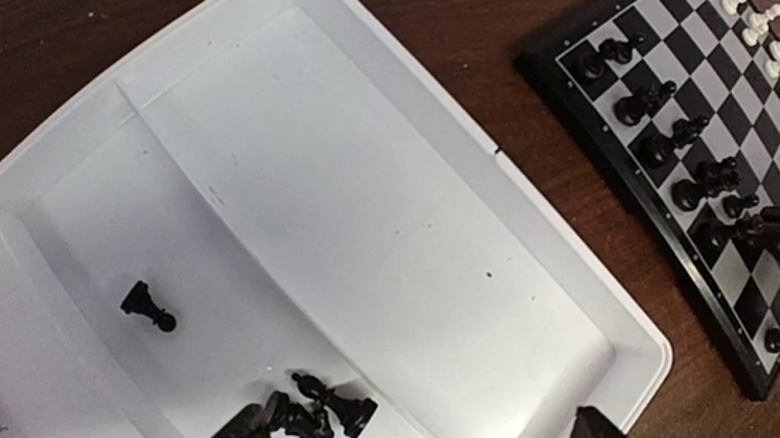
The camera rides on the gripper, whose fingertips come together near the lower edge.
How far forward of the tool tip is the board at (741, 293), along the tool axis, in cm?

14 centimetres or so.

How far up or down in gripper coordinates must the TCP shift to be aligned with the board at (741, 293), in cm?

The up/down move of the end effector in its own frame that lines it up with the board at (741, 293) is 8 centimetres down.

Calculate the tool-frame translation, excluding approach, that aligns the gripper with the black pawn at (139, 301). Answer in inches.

The gripper should go 5 inches to the left and 1 inch down.

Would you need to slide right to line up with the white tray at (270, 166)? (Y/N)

N

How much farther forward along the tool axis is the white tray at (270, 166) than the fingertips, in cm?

Still 13 centimetres.

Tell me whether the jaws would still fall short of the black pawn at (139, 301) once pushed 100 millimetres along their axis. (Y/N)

N

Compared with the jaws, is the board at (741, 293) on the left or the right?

The answer is right.

